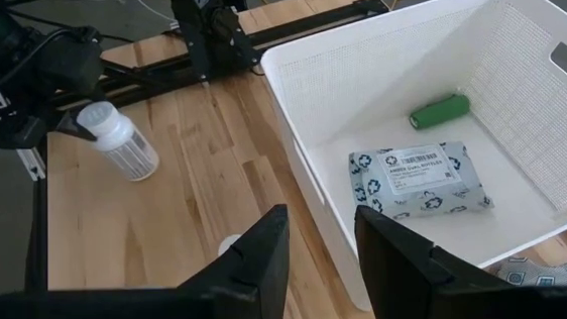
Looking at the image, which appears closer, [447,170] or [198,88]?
[447,170]

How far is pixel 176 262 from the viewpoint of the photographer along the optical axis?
475 mm

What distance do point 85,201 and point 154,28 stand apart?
1.836 m

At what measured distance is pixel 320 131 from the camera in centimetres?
52.6

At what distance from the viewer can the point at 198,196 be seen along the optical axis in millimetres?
531

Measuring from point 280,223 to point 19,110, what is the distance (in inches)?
16.48

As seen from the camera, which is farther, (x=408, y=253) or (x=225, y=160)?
(x=225, y=160)

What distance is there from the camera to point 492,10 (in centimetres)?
44.4

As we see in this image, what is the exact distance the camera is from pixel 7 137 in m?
0.364

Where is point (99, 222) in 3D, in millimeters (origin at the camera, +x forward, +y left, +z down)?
(519, 288, 99)

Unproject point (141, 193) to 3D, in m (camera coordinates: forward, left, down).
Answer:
(0.541, 0.231, 0.055)

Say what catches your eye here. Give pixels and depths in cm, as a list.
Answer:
- grey-green wipes packet (418,179): 46.2 cm
- white bottle (123,144): 48.4 cm
- green cylinder (439,110): 55.1 cm
- white lattice basket (390,70): 47.3 cm

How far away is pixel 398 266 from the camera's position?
71 mm

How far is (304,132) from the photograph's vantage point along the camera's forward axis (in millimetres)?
513

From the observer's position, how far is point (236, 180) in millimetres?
542

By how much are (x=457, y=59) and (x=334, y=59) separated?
0.758ft

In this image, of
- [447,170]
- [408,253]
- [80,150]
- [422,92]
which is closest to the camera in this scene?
[408,253]

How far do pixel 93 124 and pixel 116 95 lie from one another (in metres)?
0.225
